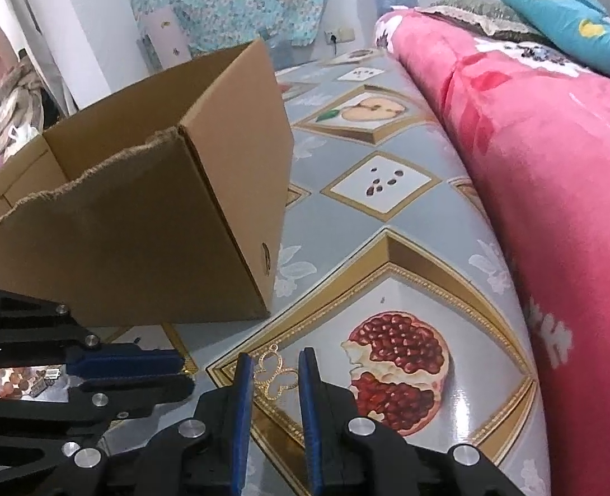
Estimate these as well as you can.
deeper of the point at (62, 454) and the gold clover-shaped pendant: the gold clover-shaped pendant
